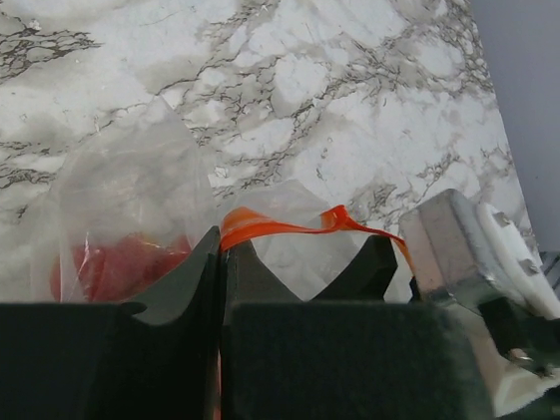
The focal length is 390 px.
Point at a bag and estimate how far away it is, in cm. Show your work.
Location: (126, 210)
Edge pixels: (31, 277), (198, 153)
Apparent size = √((198 − 31)² + (277 − 153)²) = 208 px
Physical size ≈ 12.8 cm
Depth = focal length × physical size ÷ apparent size = 390 × 12.8 ÷ 208 = 24.0 cm
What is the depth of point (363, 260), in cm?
20.4
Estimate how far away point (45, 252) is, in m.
0.215
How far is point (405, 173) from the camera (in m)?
0.416
